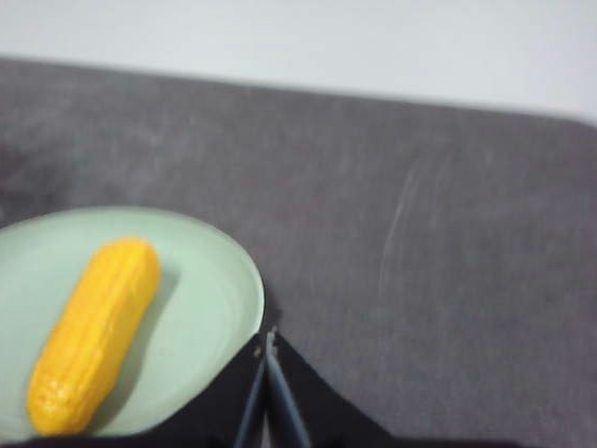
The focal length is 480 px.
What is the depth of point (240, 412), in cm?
8.7
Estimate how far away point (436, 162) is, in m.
0.522
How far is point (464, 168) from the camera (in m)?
0.511
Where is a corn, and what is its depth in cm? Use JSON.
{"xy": [75, 373], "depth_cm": 21.8}
